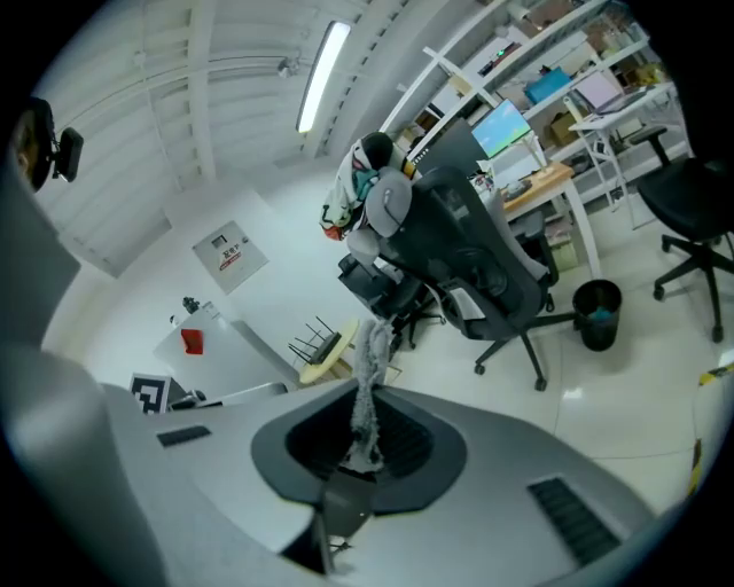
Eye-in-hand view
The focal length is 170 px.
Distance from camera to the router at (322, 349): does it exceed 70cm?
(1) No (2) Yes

2

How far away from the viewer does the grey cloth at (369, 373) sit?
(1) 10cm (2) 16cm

1

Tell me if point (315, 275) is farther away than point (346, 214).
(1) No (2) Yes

2

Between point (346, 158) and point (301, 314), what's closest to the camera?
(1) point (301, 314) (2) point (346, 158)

2

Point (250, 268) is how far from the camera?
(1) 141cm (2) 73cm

1

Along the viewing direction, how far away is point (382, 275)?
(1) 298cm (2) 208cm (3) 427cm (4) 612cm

2

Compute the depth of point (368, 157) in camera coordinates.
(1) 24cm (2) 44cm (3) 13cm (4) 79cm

2

